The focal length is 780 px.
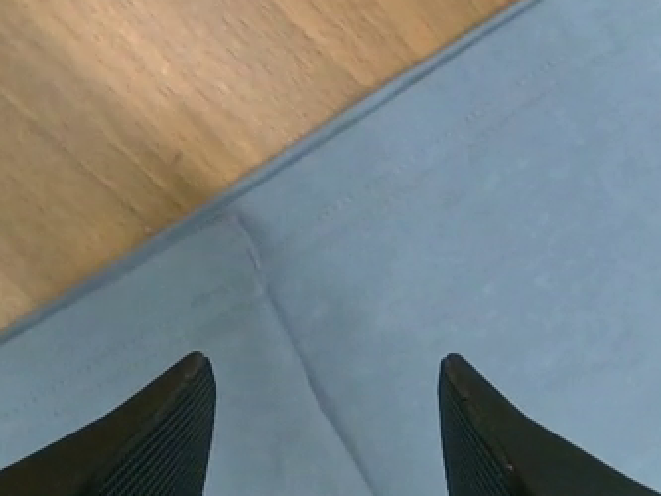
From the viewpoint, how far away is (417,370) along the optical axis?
0.23m

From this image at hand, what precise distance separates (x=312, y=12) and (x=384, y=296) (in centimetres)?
8.1

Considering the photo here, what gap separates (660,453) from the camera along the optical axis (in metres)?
0.25

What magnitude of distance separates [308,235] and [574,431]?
107 millimetres

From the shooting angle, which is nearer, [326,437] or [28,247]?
[28,247]

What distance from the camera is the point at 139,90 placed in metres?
0.20

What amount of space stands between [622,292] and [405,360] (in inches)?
2.85

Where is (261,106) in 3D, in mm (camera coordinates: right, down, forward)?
(-19, -38, 212)

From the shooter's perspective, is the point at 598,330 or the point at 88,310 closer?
the point at 88,310

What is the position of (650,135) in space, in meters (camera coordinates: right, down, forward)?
(0.097, -0.034, 0.234)

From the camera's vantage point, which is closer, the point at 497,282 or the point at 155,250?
the point at 155,250

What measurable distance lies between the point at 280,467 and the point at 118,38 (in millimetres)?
126

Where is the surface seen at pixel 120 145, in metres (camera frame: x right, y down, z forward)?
(-0.055, -0.027, 0.206)

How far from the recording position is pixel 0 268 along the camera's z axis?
0.20 m

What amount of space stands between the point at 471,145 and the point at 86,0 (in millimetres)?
110

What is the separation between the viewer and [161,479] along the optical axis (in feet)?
0.35

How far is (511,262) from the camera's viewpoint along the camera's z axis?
0.758ft

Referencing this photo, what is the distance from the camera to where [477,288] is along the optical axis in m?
0.23

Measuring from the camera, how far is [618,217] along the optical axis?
236 mm

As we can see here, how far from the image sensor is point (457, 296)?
0.752 feet
